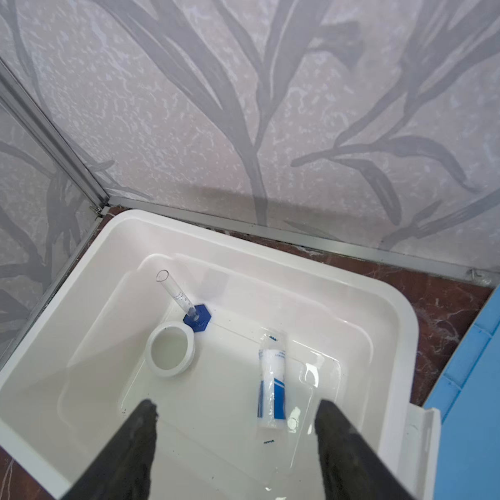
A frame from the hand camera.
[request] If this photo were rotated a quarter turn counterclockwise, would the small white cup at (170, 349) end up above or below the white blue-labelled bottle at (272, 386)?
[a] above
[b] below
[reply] b
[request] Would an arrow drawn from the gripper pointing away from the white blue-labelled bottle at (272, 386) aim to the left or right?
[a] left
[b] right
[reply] a
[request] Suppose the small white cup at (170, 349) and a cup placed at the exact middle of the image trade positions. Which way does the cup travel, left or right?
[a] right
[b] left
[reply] b
